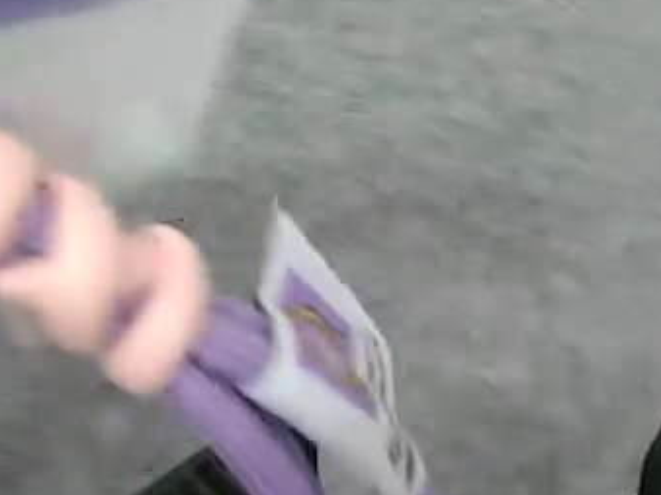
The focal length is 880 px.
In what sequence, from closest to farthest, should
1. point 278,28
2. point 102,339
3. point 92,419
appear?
point 102,339
point 92,419
point 278,28

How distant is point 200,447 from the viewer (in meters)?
0.266

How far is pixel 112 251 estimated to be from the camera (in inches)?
3.55

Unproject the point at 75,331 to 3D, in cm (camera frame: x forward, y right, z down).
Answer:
(8.8, -2.5, 0.8)

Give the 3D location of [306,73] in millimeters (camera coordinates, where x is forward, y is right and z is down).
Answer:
(361, -10, -71)

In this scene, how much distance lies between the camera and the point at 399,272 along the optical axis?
0.309 metres

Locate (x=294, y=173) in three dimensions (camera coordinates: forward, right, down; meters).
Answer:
(0.330, -0.013, -0.028)

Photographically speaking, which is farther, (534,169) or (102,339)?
(534,169)

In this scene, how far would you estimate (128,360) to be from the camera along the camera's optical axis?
0.305 feet

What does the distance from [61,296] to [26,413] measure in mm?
194

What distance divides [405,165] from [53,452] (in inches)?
6.39

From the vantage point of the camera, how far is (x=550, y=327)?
0.997ft

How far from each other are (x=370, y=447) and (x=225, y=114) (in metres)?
0.247

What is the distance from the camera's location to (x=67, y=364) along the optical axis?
0.275m

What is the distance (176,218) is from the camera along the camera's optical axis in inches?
12.27

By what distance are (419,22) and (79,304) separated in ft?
1.067

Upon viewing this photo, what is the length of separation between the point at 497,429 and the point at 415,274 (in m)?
0.062

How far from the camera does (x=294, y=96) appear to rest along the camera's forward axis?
352 mm

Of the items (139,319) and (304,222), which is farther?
(304,222)

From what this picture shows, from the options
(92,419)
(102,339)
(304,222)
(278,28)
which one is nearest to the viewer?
(102,339)

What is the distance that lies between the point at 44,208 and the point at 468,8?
33.7cm

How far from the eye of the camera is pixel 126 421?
268 mm

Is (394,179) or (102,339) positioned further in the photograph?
(394,179)
